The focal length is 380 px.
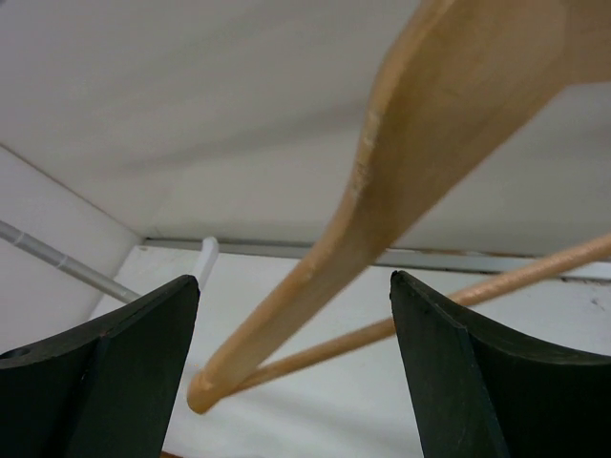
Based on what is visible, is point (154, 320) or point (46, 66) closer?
point (154, 320)

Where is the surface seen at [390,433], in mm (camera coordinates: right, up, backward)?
(97, -235, -435)

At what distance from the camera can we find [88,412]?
7.5 cm

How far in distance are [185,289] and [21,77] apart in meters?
0.618

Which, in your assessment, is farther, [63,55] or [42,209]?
[42,209]

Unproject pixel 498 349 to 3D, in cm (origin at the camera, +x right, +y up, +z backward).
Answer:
(3.6, -2.2, -7.1)

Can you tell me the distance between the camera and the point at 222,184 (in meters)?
0.609

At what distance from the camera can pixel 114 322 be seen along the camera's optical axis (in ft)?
0.309

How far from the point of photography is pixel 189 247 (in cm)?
86.2

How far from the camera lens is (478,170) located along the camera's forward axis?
38.2 cm

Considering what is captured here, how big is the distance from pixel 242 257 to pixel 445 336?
26.72 inches

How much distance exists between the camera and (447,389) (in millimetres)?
90

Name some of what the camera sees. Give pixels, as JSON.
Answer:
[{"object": "hanger", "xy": [421, 124]}]

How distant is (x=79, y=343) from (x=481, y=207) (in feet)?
1.418

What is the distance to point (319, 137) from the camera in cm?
42.9

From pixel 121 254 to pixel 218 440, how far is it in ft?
2.050

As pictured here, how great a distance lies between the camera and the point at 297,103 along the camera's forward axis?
39.6cm

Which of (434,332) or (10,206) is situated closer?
(434,332)
